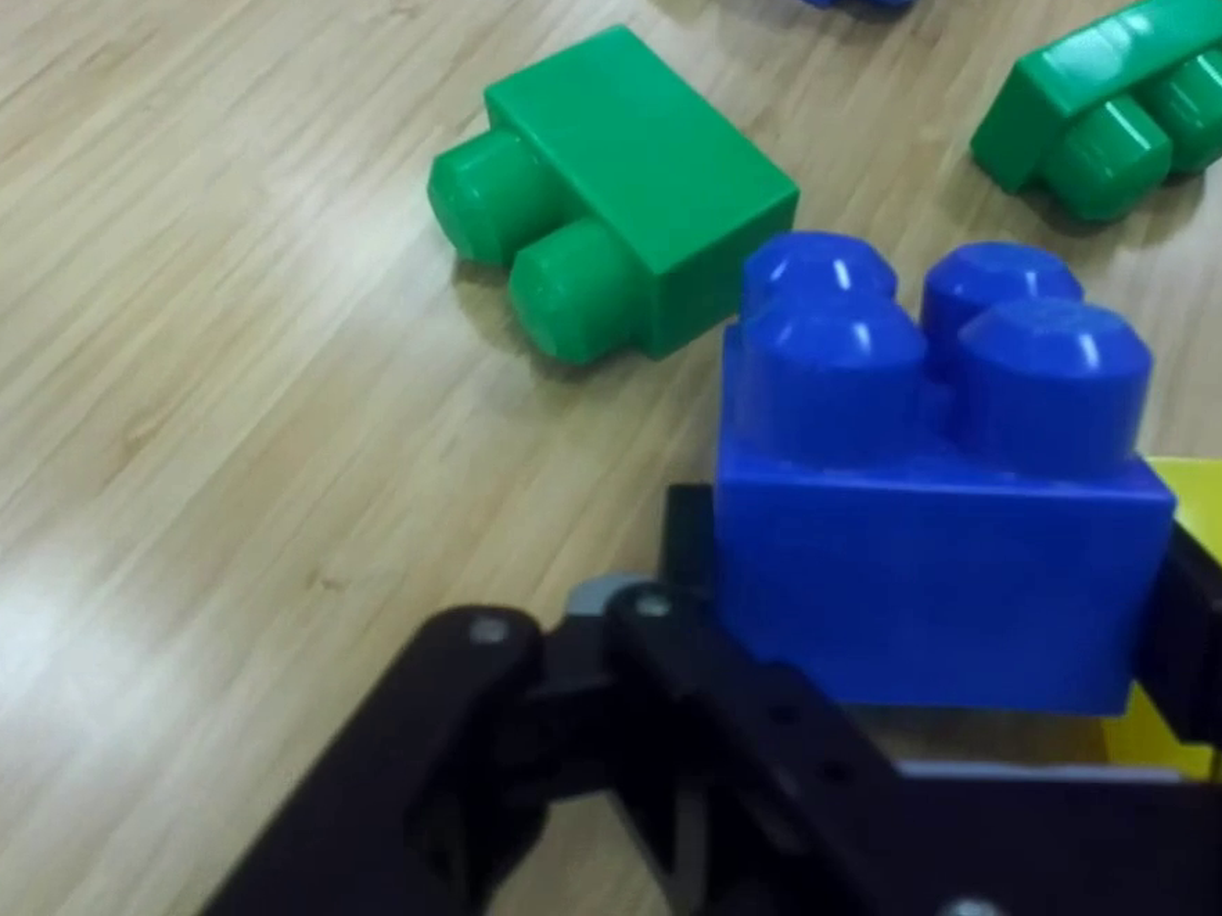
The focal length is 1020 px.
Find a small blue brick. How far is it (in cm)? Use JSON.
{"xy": [948, 505], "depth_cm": 13.7}
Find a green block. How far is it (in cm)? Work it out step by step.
Pixel: (615, 197)
Endpoints: (514, 304), (703, 99)
Size in pixels = sqrt((703 - 514)**2 + (304 - 99)**2) = 279 px
Actual size ~ 5.7 cm
Distance = focal length * actual size / size in pixels = 1020 * 5.7 / 279 = 20.8 cm
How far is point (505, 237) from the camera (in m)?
0.205
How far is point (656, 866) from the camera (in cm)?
11.4
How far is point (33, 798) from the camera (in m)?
0.166
